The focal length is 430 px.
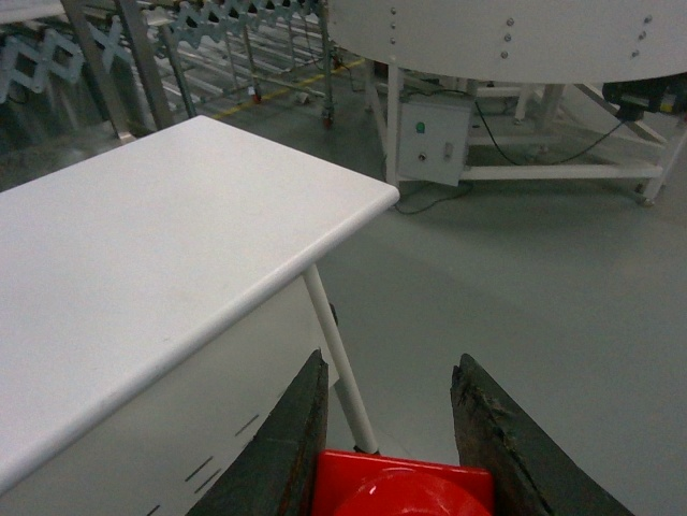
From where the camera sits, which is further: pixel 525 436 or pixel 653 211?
pixel 653 211

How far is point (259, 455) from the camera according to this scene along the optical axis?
68 millimetres

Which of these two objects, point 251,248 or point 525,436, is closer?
point 525,436

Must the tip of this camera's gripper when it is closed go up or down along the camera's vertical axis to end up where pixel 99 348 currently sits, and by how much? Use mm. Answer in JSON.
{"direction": "down", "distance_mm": 55}

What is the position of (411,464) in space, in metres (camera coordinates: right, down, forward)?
(0.012, 0.040, 0.086)

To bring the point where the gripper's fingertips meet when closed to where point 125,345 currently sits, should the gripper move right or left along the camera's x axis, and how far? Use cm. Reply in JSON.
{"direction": "left", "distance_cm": 22.7}

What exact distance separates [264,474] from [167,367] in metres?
0.38

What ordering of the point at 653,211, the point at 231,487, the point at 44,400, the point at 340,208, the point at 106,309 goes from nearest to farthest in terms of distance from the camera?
the point at 231,487
the point at 44,400
the point at 106,309
the point at 340,208
the point at 653,211

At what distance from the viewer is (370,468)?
7.8 centimetres

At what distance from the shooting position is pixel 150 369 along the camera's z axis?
39.6 centimetres

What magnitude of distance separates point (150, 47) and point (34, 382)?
3.098ft

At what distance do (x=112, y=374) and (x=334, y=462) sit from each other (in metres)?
0.37

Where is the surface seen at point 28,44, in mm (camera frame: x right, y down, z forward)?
(-1039, -725, 1387)

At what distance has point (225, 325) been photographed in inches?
17.67

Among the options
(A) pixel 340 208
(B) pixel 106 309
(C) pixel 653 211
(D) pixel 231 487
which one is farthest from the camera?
(C) pixel 653 211

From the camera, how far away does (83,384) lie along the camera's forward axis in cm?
38.4

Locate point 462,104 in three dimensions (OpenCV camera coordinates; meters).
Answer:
(0.408, -0.595, 1.558)

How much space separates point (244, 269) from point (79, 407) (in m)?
0.21

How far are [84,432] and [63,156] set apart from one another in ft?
4.30

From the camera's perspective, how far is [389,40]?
1.48 m

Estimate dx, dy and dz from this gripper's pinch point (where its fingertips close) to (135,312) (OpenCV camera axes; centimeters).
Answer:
(-23.4, 2.3, 34.9)

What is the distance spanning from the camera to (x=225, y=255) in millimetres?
516

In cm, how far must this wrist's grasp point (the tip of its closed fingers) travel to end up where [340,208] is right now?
48.5

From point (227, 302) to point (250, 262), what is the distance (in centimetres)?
6.6

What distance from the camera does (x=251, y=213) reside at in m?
0.58

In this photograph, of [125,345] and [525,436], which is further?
[125,345]

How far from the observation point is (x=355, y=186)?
613mm
